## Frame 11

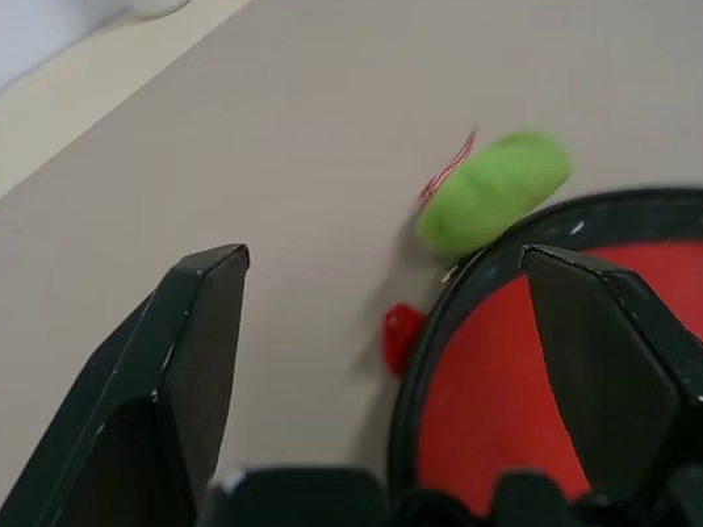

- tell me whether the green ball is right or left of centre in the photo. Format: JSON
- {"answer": "right"}
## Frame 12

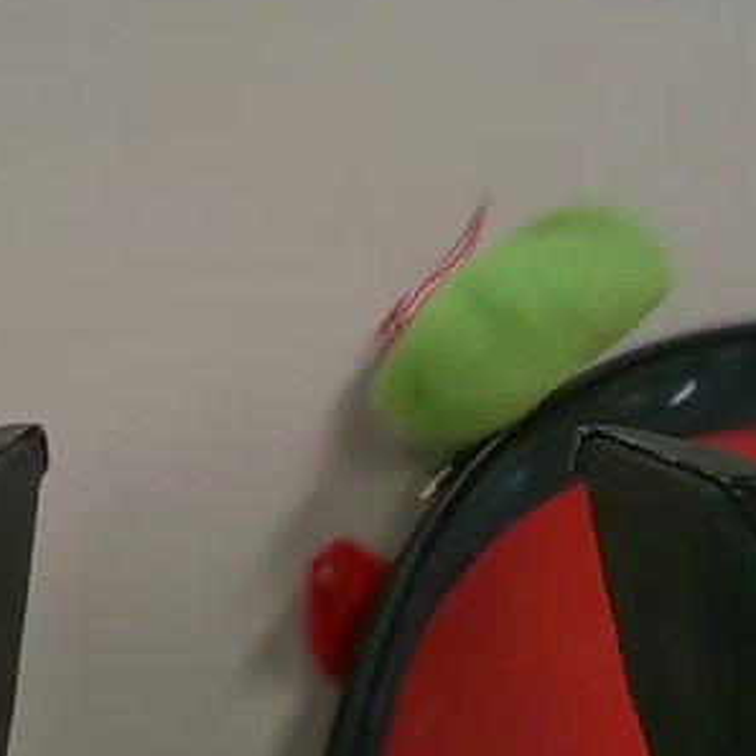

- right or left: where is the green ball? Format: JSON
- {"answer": "right"}
